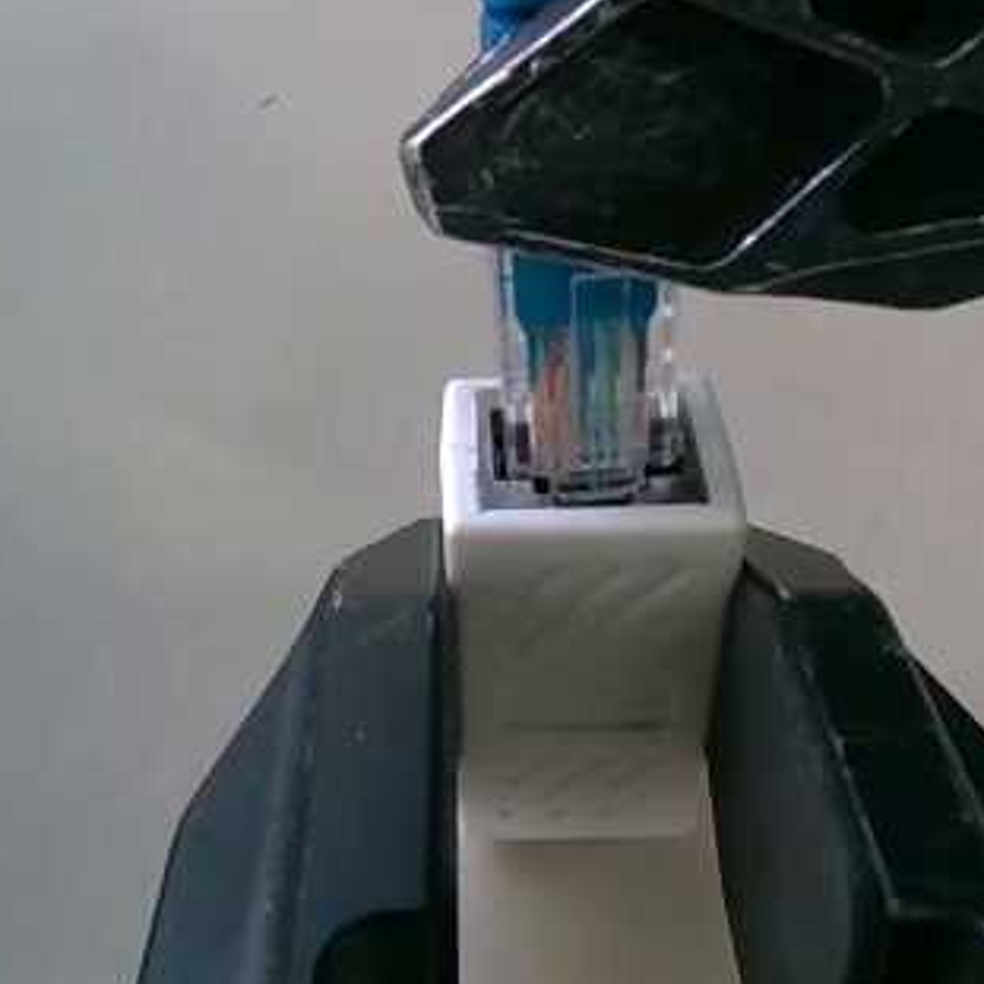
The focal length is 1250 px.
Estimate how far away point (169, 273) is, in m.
0.15
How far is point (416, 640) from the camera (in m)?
0.08
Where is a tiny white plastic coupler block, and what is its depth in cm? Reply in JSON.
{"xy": [590, 612], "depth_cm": 8.6}
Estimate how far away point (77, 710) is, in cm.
11.4
